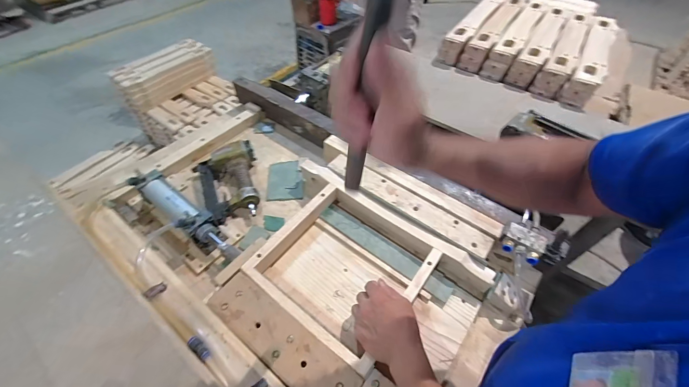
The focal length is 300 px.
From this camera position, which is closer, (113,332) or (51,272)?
(113,332)

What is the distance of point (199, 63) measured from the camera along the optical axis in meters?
1.64

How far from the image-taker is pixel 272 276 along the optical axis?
1.976 ft

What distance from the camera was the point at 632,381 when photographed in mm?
192

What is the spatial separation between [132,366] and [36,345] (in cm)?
14.5

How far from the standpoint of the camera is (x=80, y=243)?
49.8 cm

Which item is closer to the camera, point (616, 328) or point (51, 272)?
point (616, 328)

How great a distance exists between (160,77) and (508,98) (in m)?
1.56

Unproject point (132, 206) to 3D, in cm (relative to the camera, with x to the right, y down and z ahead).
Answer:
(-51.2, 3.1, 72.6)

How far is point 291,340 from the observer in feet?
1.60

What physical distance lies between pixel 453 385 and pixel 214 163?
27.84 inches

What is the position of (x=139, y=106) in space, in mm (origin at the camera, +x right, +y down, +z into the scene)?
(-1014, -433, 1487)

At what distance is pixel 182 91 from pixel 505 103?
156.1cm

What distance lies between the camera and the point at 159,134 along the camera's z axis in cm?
154.2

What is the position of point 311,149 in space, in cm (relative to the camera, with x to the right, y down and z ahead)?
(-9.5, -12.9, 87.8)

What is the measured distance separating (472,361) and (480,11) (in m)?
1.09

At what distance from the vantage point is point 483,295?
1.976 feet

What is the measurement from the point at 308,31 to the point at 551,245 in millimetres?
1898

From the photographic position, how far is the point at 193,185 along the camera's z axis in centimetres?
77.8

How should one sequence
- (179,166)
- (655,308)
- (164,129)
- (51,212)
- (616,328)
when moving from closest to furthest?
(655,308) < (616,328) < (51,212) < (179,166) < (164,129)

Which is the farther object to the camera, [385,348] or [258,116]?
[258,116]

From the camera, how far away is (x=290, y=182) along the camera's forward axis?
0.79m

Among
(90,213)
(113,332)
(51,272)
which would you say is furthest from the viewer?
(90,213)
